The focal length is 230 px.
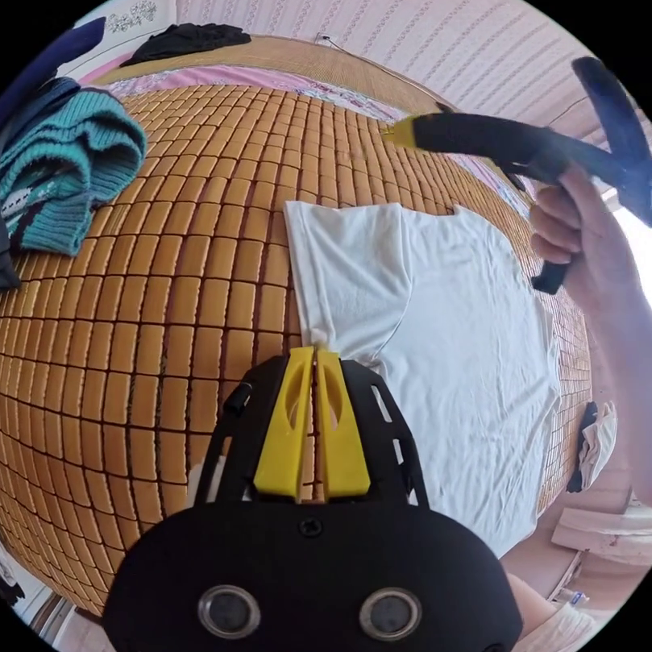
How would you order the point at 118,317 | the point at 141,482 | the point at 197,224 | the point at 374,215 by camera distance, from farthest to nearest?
1. the point at 374,215
2. the point at 197,224
3. the point at 118,317
4. the point at 141,482

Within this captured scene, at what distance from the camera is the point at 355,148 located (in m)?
0.276

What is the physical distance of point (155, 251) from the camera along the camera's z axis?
5.80 inches

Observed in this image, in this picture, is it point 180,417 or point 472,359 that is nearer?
point 180,417

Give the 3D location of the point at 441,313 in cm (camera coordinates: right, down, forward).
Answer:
(12.8, -1.6, 23.5)

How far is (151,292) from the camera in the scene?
14.0cm

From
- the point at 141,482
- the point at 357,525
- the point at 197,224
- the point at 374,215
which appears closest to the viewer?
the point at 357,525

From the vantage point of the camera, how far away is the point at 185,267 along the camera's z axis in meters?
0.153

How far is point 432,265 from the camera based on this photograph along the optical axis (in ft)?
0.817

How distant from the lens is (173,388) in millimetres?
130

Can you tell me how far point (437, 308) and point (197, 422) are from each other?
250 mm

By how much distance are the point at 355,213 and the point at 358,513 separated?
24.2 cm

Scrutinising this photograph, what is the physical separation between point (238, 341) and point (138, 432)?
0.100 metres

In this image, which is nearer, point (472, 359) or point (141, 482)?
point (141, 482)

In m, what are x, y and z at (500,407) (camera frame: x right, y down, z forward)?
(0.236, 0.102, 0.237)

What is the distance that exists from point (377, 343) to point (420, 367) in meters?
0.052

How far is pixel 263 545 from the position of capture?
0.035m

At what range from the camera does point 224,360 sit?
148 millimetres

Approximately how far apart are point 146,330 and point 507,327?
43.5cm

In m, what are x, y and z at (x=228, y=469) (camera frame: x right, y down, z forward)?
(-0.030, 0.043, 0.057)

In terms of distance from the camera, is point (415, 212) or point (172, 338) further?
point (415, 212)

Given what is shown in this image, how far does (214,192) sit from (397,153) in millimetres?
313

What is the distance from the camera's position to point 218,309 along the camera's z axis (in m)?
0.155
